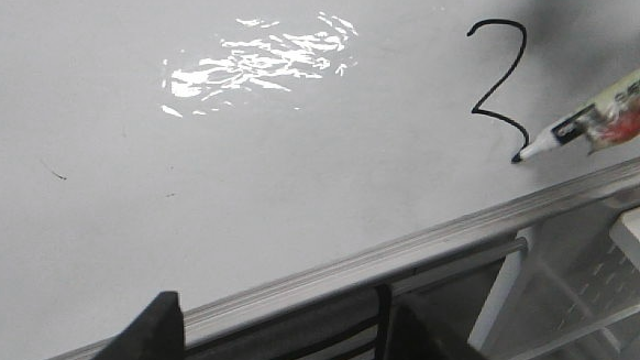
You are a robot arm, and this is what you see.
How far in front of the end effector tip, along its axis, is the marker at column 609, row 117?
19.2 cm.
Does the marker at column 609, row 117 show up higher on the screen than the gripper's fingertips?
Yes.
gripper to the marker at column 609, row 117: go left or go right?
Right.
